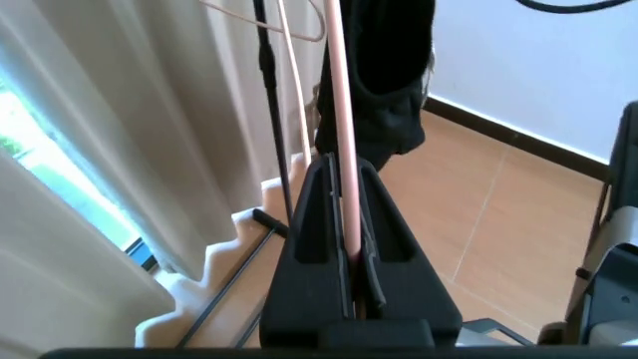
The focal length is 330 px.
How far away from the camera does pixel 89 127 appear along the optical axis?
0.62 metres

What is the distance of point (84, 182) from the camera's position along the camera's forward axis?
720 mm

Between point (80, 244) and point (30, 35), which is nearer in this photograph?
point (30, 35)

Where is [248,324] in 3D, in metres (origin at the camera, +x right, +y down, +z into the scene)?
(-0.236, 0.501, 1.135)

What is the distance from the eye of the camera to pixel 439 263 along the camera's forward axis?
1.24 m

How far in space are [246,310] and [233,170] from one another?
506mm

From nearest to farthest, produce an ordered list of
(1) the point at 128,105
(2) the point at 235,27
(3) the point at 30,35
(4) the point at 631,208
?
(4) the point at 631,208 → (3) the point at 30,35 → (1) the point at 128,105 → (2) the point at 235,27

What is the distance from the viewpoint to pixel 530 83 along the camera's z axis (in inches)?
54.13

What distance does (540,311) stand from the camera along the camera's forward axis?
1130 mm

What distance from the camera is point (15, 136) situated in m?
0.56

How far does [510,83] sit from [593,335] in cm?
141.7

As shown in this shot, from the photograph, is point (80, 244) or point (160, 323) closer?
point (80, 244)

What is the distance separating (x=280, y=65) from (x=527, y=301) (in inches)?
46.98

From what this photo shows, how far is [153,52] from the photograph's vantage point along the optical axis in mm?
700

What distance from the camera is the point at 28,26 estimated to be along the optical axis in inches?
19.67

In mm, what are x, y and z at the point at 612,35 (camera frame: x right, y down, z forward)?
(1030, -509, 1118)

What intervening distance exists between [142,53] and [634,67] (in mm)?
1562

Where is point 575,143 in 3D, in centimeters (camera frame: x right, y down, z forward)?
(115.3, -17.2, 142.7)

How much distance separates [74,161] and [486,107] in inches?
64.38

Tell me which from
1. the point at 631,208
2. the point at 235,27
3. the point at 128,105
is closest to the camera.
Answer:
the point at 631,208

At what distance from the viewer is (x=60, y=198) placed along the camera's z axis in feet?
2.15

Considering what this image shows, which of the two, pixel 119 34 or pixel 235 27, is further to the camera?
pixel 235 27

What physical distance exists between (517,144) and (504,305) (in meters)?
0.82
